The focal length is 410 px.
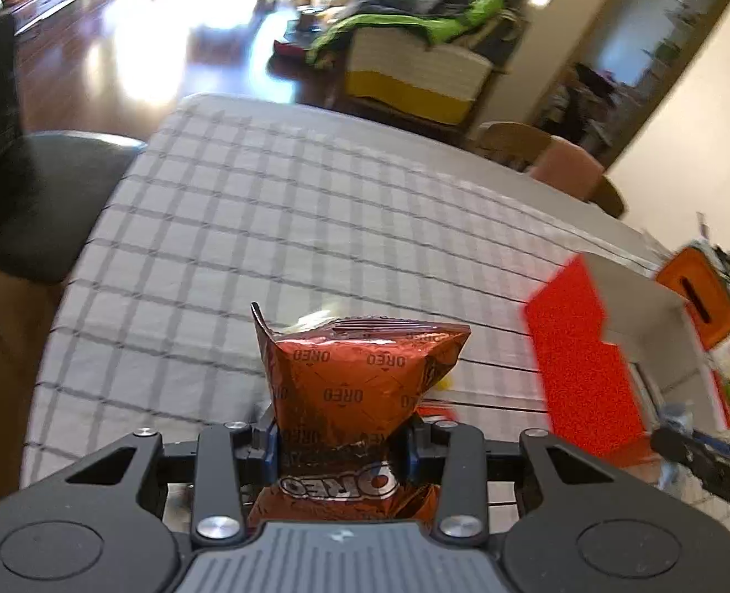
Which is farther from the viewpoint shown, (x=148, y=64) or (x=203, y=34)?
(x=203, y=34)

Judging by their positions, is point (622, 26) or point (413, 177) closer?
point (413, 177)

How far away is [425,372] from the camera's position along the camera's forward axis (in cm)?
11.2

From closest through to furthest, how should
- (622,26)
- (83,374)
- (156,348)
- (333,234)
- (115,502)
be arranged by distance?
(115,502)
(83,374)
(156,348)
(333,234)
(622,26)

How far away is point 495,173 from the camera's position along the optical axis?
65.7 cm

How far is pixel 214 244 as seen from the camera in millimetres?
365

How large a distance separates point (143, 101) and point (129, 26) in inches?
48.13

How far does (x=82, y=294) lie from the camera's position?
0.28 meters

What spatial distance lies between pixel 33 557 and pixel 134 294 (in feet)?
1.00

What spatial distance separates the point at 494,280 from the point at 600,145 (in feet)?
10.10

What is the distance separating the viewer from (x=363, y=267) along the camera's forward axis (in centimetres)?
41.6

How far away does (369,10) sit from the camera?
1537 mm

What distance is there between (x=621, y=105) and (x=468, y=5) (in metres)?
1.95

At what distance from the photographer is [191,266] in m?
0.34

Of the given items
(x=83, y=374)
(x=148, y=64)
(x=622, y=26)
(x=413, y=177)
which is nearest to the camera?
(x=83, y=374)

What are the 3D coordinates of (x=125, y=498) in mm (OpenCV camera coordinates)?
(-43, 36, 59)

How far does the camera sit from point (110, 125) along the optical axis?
5.008 ft

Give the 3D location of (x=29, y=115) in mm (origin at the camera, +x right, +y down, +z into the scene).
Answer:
(-1617, -912, 1381)

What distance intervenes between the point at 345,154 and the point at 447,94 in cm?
162.7

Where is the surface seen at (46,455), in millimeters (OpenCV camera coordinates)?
(-218, 109, 208)

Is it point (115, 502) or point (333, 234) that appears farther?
point (333, 234)

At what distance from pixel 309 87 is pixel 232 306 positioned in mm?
2260

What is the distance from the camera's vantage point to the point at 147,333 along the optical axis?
29.2cm
